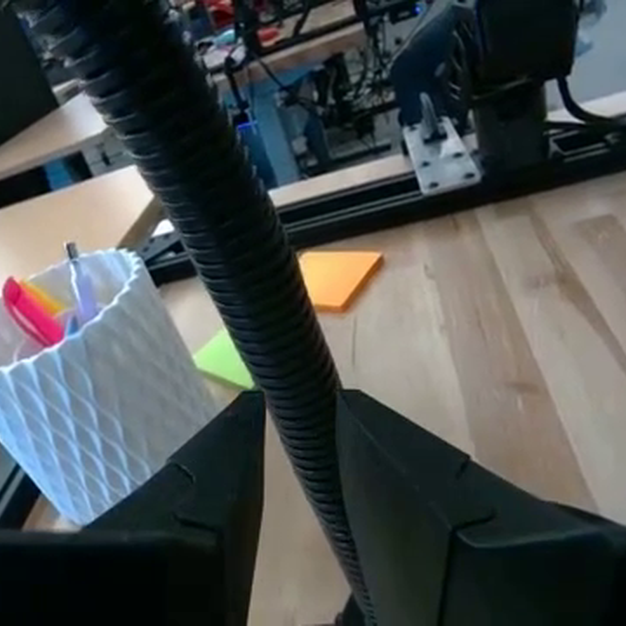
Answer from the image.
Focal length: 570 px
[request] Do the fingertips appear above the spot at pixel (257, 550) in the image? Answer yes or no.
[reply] Yes.
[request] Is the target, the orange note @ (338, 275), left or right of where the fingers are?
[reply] Right.
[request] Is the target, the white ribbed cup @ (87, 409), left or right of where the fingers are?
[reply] Left.
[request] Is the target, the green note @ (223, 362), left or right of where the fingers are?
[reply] Left.
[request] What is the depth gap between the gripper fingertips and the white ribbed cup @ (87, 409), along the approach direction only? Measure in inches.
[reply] 5.9 in.
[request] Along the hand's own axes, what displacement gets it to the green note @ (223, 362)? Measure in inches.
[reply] 1.4 in to the left, 4.6 in down, 11.1 in forward.
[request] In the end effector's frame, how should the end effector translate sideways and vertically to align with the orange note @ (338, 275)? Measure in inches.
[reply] 2.2 in to the right, 2.7 in down.
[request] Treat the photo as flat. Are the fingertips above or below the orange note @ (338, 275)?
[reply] Below.
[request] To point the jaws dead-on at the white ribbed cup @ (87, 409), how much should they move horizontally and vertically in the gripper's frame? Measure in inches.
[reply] 3.7 in to the left, 3.2 in down.
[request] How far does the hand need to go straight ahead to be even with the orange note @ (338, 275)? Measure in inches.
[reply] 13.7 in.
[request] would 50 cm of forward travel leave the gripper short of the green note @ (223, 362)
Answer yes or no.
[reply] No.
